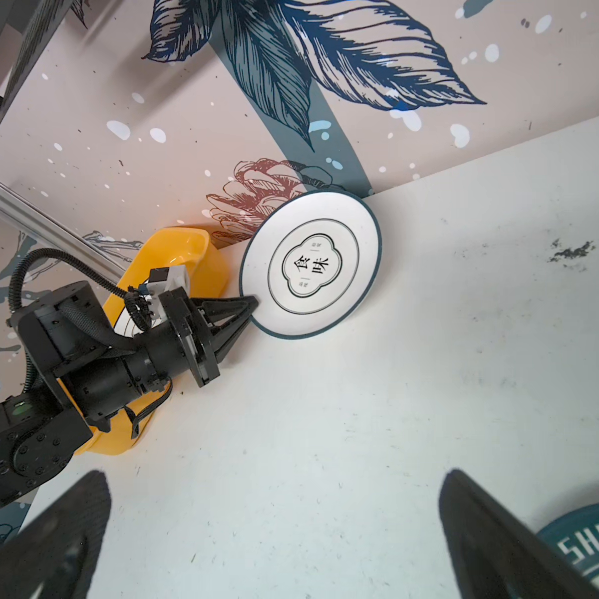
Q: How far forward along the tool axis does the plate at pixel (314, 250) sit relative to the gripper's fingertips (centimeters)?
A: 34.3
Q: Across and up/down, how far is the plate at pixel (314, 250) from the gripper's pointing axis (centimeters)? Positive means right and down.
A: (5.5, 5.9)
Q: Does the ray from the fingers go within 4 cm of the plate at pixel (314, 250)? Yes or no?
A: no
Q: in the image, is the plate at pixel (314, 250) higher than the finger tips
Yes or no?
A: yes
